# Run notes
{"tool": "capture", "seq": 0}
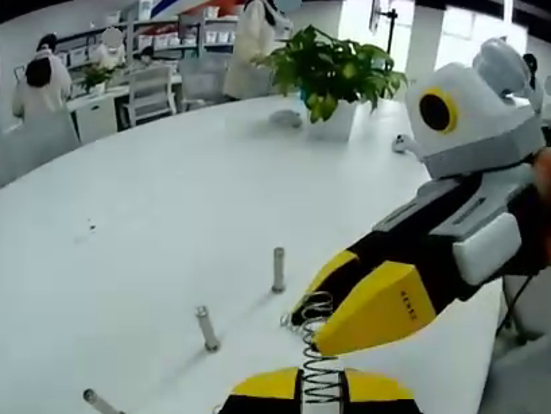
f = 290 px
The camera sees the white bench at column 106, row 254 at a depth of 37 centimetres.
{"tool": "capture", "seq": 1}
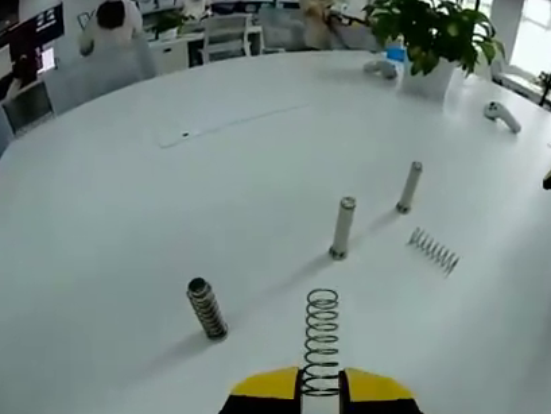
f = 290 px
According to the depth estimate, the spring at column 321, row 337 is 18 centimetres from the camera.
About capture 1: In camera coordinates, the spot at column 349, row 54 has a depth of 120 centimetres.
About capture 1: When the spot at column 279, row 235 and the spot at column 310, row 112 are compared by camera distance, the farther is the spot at column 310, row 112.
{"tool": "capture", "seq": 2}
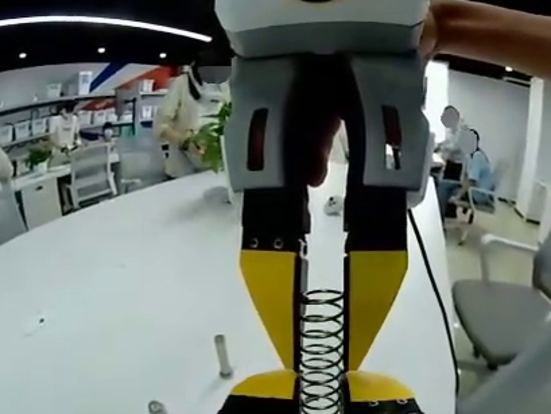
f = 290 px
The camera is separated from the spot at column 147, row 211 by 88 centimetres.
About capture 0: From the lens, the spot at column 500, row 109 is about 10 centimetres away.
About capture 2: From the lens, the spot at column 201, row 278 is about 49 centimetres away.
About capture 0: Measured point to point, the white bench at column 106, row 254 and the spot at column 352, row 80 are 67 centimetres apart.
